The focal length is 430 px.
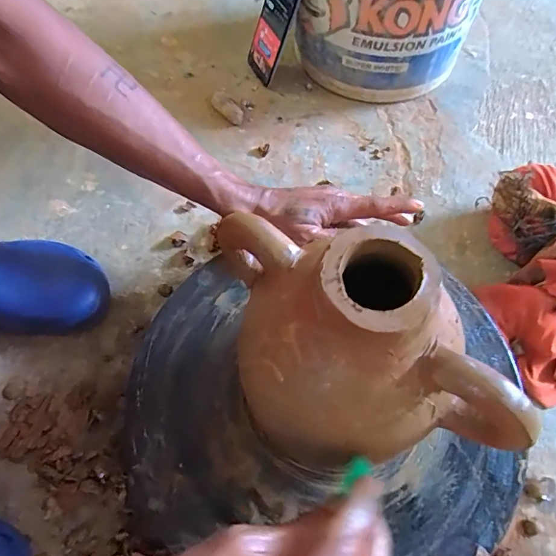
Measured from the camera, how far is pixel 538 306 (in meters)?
0.460

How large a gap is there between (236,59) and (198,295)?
0.472 meters

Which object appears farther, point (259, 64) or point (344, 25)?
point (259, 64)

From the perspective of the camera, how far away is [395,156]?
622 mm

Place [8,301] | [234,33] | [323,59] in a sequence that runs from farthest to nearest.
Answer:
[234,33], [323,59], [8,301]

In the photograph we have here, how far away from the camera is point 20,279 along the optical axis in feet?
1.543

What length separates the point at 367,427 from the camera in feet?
0.759

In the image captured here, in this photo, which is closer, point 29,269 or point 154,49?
point 29,269

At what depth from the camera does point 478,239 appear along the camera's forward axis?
545 millimetres

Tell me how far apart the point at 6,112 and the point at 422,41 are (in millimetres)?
595

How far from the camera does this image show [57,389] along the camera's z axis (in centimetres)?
46.7

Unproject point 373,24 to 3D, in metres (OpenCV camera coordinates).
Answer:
(0.124, -0.326, 0.566)

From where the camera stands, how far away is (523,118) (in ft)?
2.123

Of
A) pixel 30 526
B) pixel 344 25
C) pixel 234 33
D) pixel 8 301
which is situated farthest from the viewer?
pixel 234 33

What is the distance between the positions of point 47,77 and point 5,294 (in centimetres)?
23.1

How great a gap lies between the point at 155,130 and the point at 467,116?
0.486 metres

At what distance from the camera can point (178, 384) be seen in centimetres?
37.5

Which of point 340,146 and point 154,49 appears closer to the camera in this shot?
point 340,146

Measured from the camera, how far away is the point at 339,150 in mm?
629

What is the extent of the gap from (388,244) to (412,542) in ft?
0.809

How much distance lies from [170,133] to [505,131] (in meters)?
0.504

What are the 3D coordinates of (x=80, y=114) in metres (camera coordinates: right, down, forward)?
(-0.163, -0.134, 0.367)

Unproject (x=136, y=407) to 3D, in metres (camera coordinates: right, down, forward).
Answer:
(-0.123, 0.113, 0.372)
